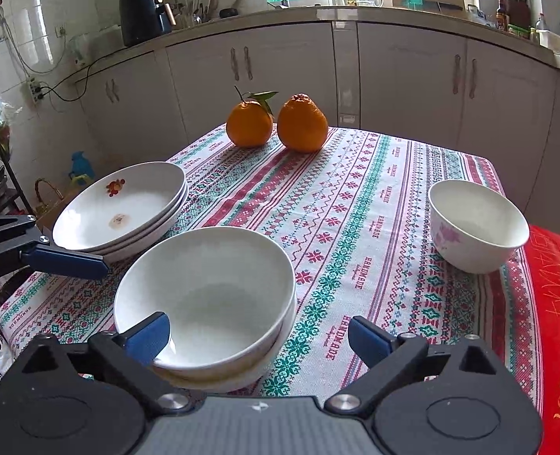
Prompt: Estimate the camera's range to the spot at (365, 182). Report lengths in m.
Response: 0.377m

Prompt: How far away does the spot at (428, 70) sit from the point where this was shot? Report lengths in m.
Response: 0.794m

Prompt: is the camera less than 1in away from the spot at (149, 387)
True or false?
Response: false

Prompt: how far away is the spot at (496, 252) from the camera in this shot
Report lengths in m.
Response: 0.190m

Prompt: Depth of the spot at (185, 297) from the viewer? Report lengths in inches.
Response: 7.4in

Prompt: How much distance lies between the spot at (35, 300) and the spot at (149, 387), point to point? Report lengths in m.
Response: 0.323m

